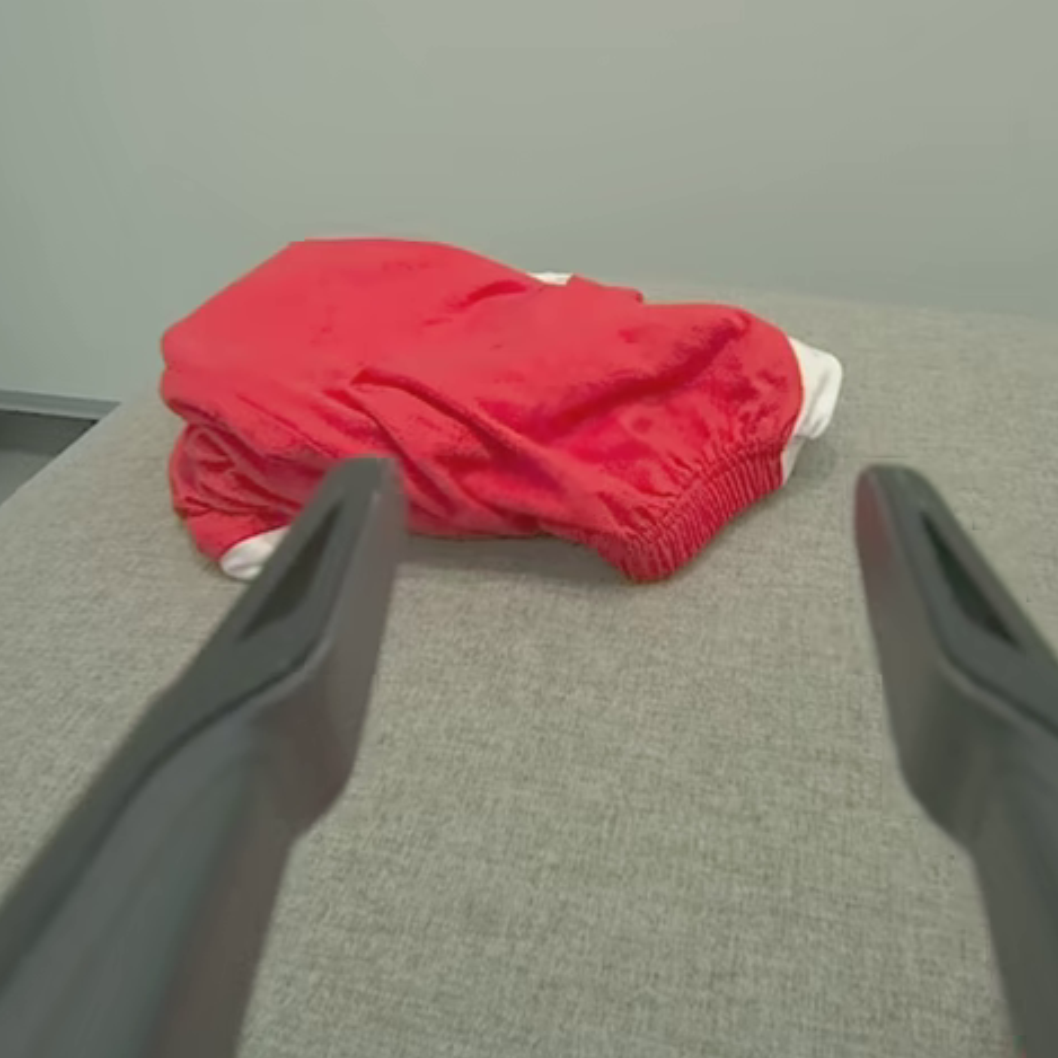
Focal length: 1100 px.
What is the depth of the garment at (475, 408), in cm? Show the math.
Real size ≈ 19.1 cm
Edges: (170, 407), (831, 411)
Size in pixels = √((831 - 170)² + (411 - 407)²) = 661 px
Depth = focal length × real size / size in pixels = 1100 × 19.1 / 661 = 31.8 cm
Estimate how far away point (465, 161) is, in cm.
79.5
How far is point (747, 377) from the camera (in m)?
0.328
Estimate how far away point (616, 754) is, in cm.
25.5
